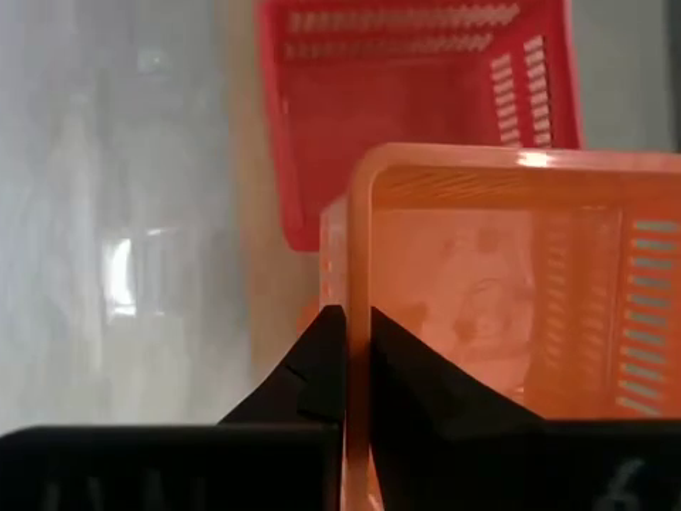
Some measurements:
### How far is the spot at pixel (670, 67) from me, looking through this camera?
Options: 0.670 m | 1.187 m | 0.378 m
0.378 m

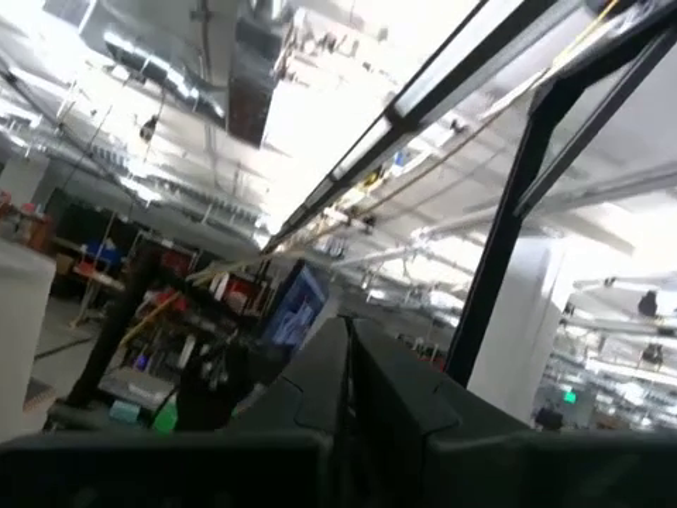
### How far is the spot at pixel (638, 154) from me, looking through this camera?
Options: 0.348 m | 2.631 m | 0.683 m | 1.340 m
2.631 m

